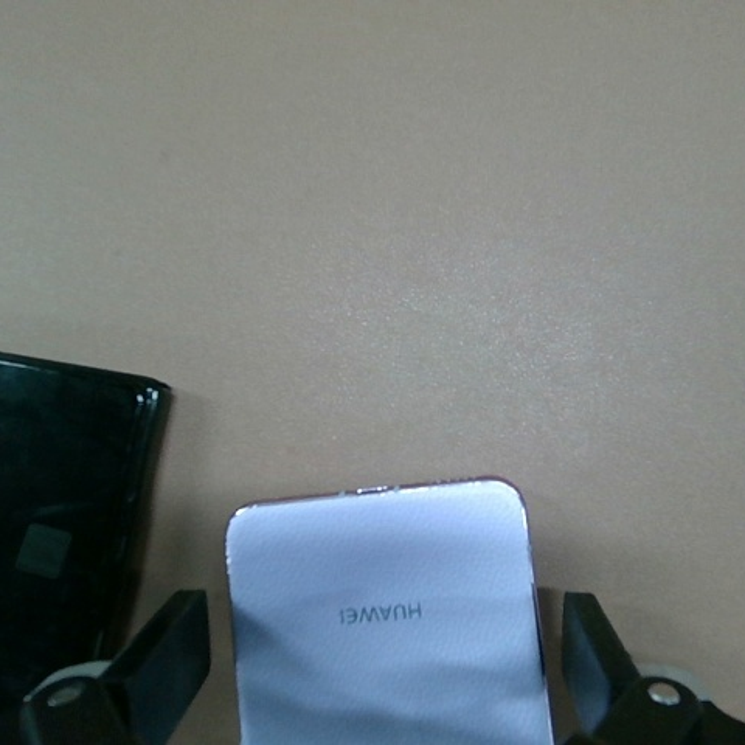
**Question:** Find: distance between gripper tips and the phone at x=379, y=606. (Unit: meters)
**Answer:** 0.025 meters

